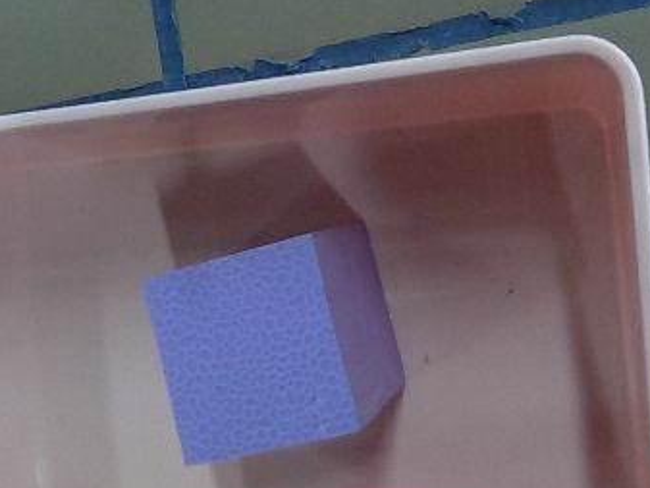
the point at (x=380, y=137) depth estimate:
32.4 centimetres.
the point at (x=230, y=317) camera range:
28.4 centimetres.
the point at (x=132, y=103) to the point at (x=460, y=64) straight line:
9.1 centimetres.
